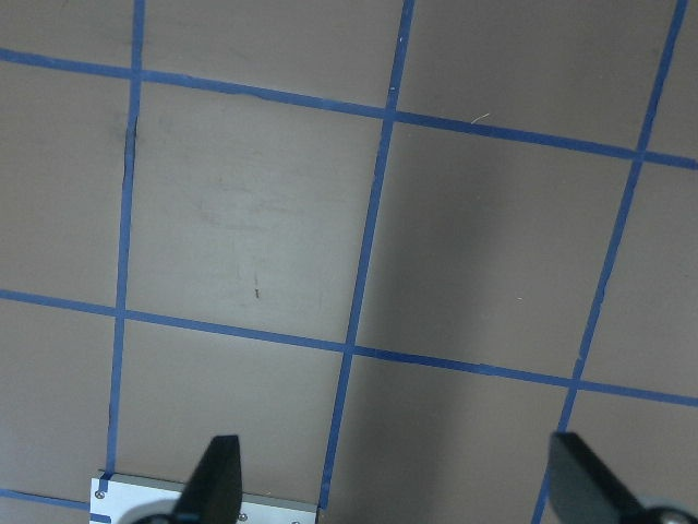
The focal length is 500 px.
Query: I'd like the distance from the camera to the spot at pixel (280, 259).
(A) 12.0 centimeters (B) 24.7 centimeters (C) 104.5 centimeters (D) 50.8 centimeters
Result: D
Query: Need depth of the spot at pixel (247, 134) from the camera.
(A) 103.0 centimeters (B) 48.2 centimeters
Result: B
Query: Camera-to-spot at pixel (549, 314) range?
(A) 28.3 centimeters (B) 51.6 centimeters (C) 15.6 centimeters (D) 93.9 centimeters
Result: B
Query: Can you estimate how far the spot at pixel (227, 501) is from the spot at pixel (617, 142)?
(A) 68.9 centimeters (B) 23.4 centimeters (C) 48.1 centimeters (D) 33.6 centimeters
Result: C
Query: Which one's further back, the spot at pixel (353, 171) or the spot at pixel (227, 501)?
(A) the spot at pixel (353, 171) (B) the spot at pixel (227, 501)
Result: A
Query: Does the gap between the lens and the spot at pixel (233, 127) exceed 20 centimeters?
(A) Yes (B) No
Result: A
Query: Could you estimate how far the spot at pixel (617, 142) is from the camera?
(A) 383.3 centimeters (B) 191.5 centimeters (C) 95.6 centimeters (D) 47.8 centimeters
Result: D
